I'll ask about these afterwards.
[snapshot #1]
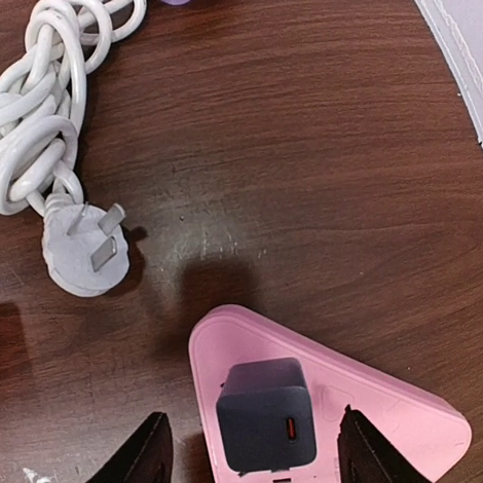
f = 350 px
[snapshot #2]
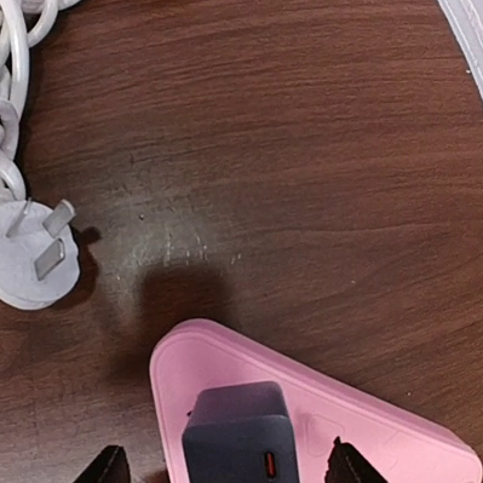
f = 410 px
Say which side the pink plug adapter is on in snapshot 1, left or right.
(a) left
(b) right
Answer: b
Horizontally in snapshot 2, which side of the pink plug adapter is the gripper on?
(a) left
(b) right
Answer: a
